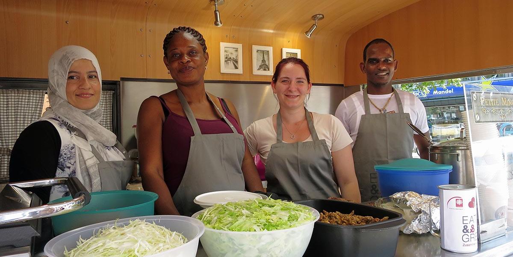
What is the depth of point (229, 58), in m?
4.305
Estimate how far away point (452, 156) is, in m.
1.761
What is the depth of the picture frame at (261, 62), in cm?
451.2
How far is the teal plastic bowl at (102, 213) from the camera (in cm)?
115.8
